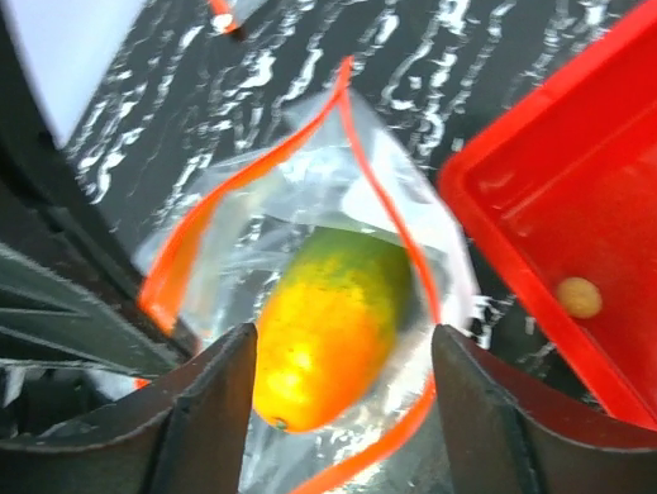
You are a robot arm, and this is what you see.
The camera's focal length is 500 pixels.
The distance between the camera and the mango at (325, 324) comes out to 0.232 m.
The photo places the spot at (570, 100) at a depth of 0.260 m.
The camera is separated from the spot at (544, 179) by 0.311 m.
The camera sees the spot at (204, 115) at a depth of 0.508 m.
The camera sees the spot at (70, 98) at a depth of 0.633 m.
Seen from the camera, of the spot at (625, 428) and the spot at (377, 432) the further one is the spot at (377, 432).
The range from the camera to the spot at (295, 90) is 0.457 m.
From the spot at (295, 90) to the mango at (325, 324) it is 0.288 m.
